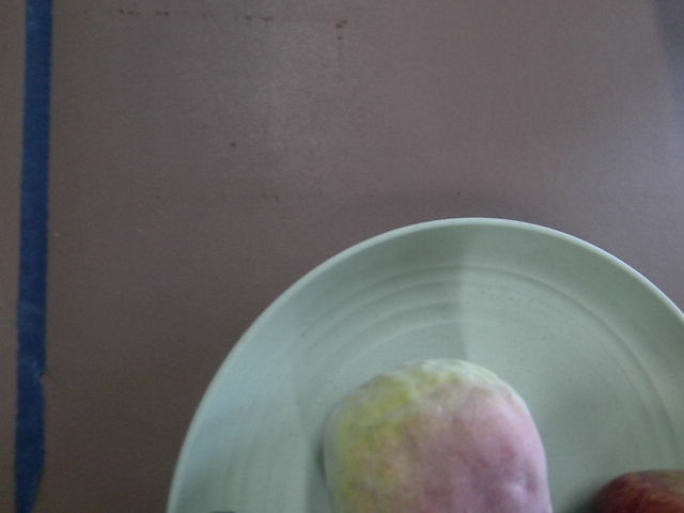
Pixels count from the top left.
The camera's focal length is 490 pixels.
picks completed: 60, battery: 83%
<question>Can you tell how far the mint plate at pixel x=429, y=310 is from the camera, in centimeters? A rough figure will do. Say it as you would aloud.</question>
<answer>twenty centimetres</answer>
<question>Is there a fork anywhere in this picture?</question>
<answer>No, there isn't.</answer>
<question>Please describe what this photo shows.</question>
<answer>A pale green plate holding a pink and yellow-green fruit-like object and part of a dark red item sits on a brownish surface with a strip of blue tape on the left.</answer>
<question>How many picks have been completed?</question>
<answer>60 picks have been completed.</answer>
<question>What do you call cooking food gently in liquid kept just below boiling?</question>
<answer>Simmering</answer>
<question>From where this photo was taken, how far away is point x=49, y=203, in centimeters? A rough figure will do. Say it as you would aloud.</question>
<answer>nineteen centimetres</answer>
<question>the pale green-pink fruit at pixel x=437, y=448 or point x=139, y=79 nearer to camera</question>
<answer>the pale green-pink fruit at pixel x=437, y=448</answer>
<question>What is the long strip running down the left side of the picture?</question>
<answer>Blue tape</answer>
